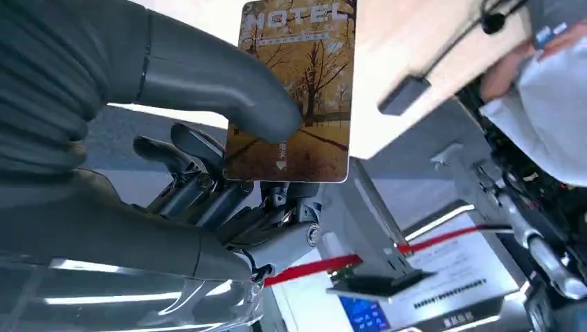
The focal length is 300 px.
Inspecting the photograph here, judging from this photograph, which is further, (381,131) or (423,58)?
(381,131)

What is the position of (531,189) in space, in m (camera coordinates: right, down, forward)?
(1.334, 0.118, 1.665)

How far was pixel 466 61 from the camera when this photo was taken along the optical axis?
1.472 feet

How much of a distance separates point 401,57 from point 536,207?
5.735ft

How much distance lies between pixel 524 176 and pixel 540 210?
0.681 feet

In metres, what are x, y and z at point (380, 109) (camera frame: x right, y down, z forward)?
(0.133, -0.091, 0.462)

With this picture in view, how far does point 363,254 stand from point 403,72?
1.089 metres

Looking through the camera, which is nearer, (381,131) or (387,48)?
(387,48)

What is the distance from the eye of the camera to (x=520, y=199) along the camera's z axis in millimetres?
1665

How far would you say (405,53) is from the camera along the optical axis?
1.219ft

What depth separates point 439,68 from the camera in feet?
1.430

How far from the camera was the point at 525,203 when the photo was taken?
1644mm

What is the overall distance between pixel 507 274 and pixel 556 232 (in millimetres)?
4629

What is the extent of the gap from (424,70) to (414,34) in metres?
0.089

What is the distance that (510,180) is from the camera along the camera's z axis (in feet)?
5.664

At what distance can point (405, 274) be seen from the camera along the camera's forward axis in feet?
4.200

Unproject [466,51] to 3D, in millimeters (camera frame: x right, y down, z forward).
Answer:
(247, -167, 424)

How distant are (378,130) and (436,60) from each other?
157 millimetres

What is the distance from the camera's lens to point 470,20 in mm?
363

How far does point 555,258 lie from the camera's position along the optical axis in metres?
1.507
